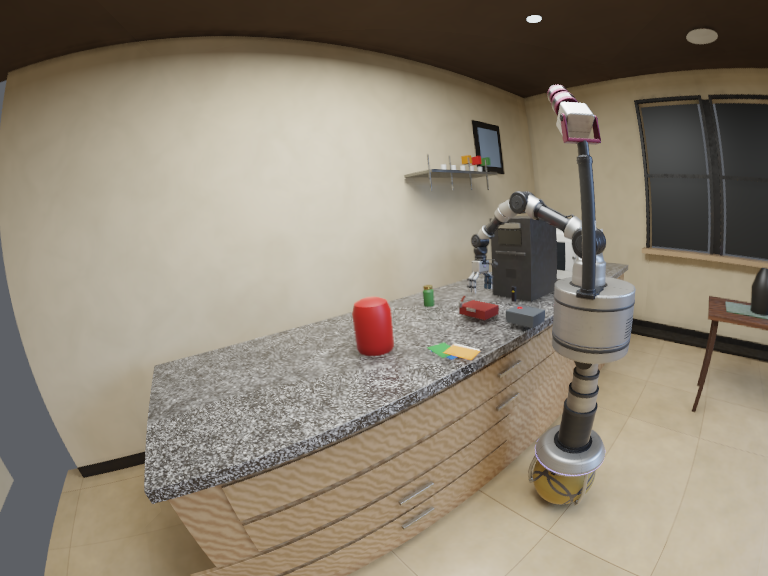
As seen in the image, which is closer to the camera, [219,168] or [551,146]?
[219,168]

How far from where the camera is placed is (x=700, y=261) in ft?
7.84

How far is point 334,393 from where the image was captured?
1.11 m

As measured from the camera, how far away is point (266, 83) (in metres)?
1.98

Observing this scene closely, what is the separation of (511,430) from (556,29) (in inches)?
119.07

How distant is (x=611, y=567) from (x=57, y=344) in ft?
10.83

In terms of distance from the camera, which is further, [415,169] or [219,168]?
[415,169]

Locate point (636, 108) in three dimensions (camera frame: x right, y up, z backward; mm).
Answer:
(2824, 2008, -2529)

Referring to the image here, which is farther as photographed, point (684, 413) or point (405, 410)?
point (684, 413)

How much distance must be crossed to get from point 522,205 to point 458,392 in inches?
32.35

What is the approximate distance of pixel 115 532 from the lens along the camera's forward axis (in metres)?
1.08

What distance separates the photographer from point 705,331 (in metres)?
2.42

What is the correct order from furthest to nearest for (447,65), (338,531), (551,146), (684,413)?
(551,146)
(447,65)
(684,413)
(338,531)

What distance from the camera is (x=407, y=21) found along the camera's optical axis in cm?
192.6

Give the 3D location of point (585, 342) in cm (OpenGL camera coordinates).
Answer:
(73.0, -19.8, -103.0)

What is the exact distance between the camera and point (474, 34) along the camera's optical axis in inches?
83.53

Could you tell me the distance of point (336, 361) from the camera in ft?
4.52

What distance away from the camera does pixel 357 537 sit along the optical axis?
1.06 meters

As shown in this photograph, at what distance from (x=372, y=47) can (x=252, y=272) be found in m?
2.15

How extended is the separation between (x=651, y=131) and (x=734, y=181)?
3.633ft

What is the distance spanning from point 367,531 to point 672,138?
4296 mm

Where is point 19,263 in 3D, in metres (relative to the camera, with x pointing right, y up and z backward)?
(-2.321, 0.156, -1.158)

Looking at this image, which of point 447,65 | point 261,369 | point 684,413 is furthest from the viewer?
point 447,65
